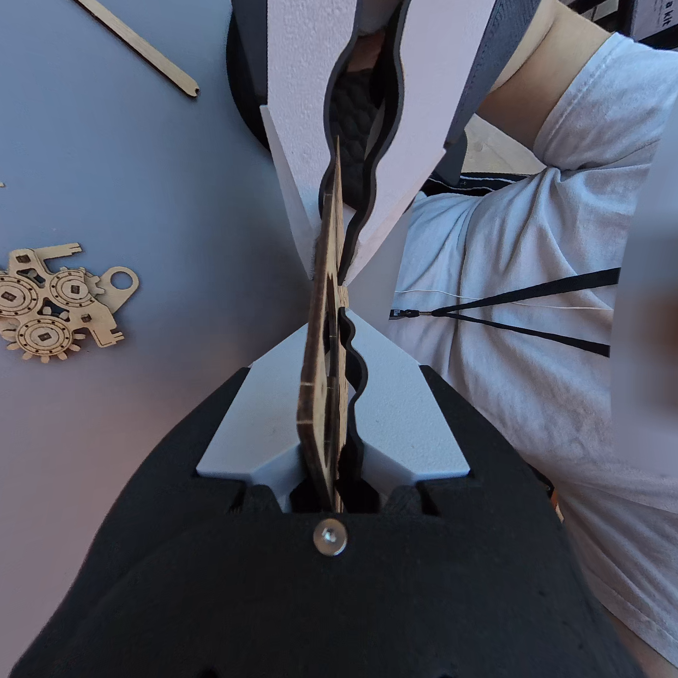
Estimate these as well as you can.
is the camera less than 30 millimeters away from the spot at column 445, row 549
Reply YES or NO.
NO
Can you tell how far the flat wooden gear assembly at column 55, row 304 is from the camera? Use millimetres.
It's about 148 millimeters away.
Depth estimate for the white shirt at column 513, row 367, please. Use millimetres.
Maybe 315 millimeters.
